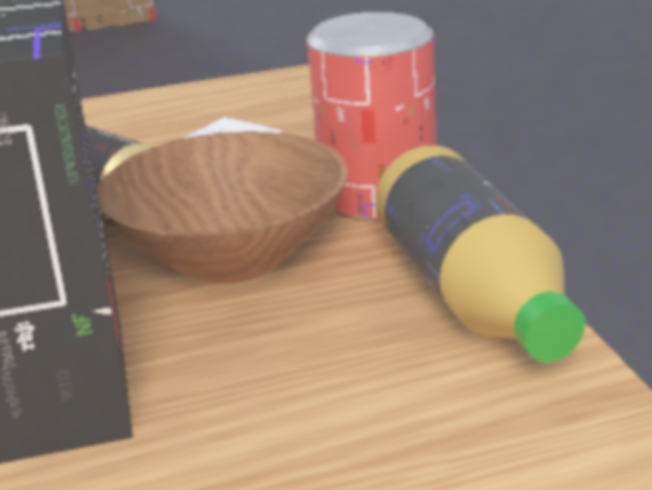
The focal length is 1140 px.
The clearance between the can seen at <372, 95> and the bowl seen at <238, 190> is 7 mm.
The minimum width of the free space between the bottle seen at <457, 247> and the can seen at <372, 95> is 29 mm.
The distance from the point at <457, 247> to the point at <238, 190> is 183 mm.
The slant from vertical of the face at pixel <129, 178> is 27 deg.
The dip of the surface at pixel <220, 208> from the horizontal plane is 45 deg.
